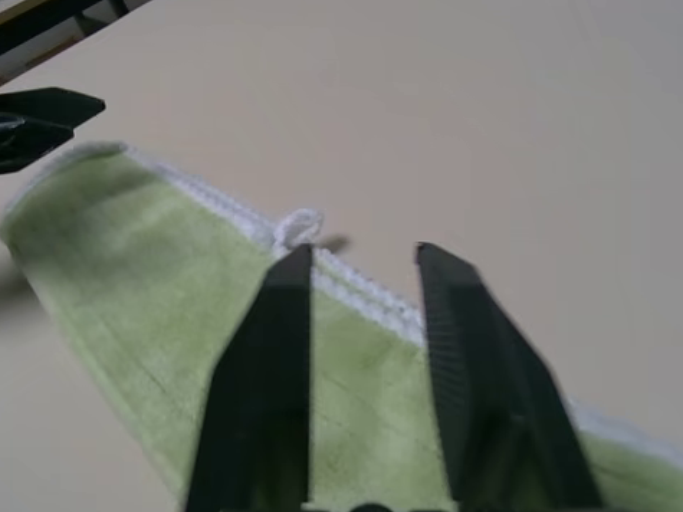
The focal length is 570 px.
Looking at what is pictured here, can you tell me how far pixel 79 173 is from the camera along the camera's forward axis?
0.39 metres

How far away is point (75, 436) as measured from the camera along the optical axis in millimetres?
265

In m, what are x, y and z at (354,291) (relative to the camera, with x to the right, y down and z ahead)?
(0.006, 0.017, 0.276)

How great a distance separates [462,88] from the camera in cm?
35.5

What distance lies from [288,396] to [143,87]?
0.47m

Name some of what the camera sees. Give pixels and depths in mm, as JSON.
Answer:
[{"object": "towel", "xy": [156, 275], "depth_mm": 313}]

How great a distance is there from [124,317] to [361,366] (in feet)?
0.44

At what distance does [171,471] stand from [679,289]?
0.23 m

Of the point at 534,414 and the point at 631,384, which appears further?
the point at 631,384

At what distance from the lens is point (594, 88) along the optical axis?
0.33 meters

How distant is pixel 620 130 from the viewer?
0.995ft

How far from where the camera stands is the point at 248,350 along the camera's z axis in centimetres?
9.2

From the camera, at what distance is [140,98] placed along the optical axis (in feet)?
1.55

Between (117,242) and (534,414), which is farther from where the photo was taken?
(117,242)

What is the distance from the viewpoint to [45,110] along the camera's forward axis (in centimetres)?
32.5

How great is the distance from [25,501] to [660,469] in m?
0.25

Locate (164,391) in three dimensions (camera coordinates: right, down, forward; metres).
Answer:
(-0.082, 0.063, 0.261)
